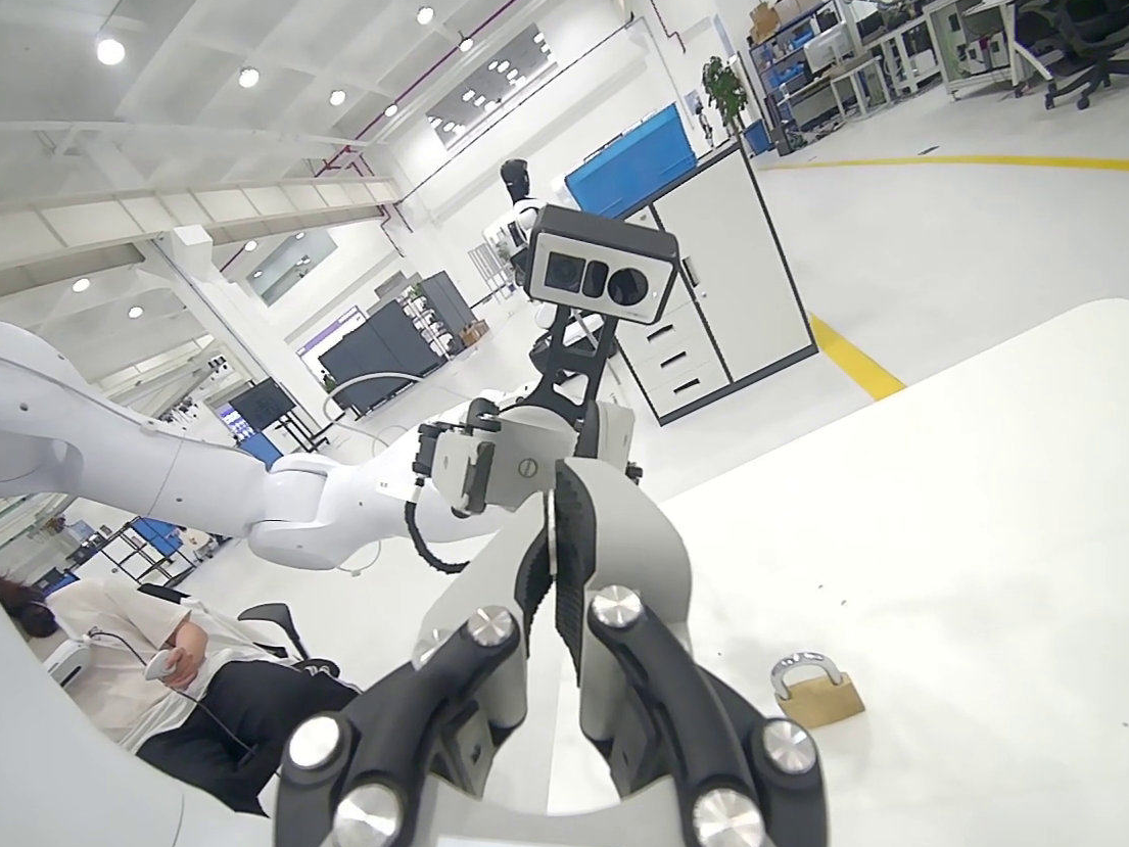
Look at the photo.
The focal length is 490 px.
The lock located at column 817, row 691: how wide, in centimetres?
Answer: about 4.5 centimetres
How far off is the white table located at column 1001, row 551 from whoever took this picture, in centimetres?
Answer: about 30.5 centimetres
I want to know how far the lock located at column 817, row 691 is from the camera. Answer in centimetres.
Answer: about 28.7 centimetres
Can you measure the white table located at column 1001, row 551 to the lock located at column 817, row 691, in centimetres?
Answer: about 15.8 centimetres
